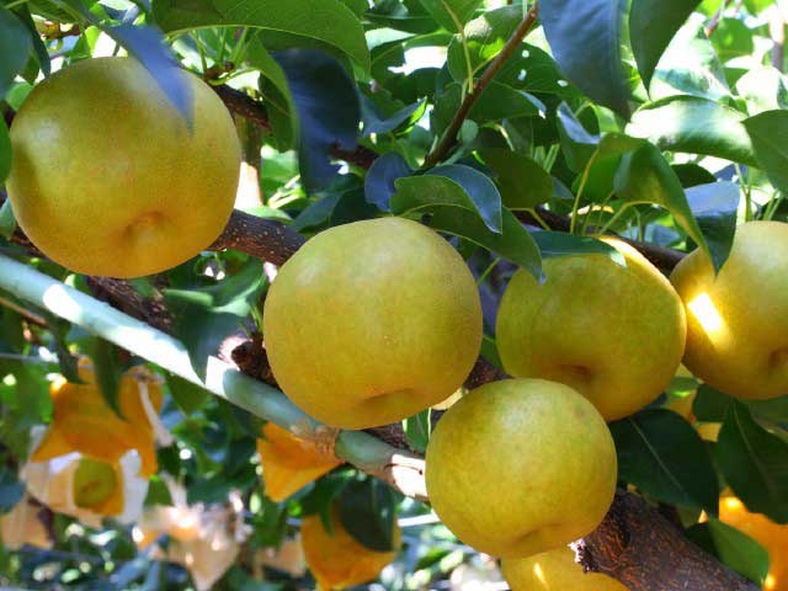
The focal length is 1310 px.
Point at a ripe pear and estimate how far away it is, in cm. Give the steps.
Pixel: (122, 169)
Endpoints: (14, 149), (233, 188)
Span in the image = sqrt((233 - 14)^2 + (188 - 149)^2) = 222 px
Physical span: about 9.5 cm
Distance from the camera = focal length * physical span / span in the image = 1310 * 9.5 / 222 = 56.1 cm
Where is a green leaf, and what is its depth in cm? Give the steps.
Pixel: (320, 112)
Endpoints: (313, 49), (328, 182)
Span in the image = sqrt((328 - 313)^2 + (182 - 49)^2) = 134 px
Physical span: about 7.0 cm
Distance from the camera = focal length * physical span / span in the image = 1310 * 7.0 / 134 = 68.4 cm
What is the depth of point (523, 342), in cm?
65.3
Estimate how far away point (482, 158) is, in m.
0.705
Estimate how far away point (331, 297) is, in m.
0.566
